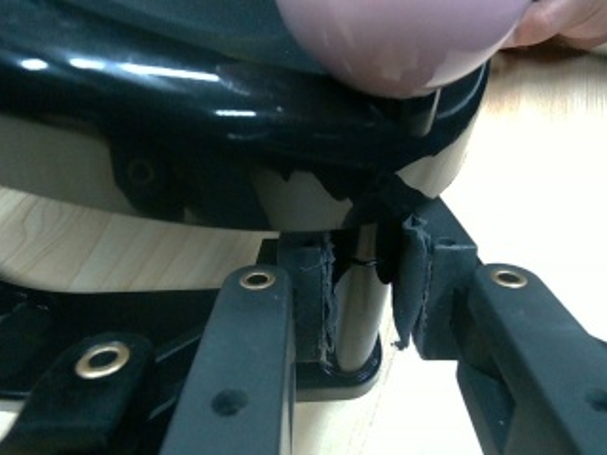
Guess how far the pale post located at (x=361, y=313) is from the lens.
around 4.0 inches

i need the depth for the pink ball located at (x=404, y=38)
around 2.1 inches

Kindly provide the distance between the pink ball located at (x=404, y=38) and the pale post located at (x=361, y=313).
around 2.6 inches

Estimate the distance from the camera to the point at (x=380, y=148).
around 2.6 inches

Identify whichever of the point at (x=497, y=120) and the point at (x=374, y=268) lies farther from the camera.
the point at (x=497, y=120)

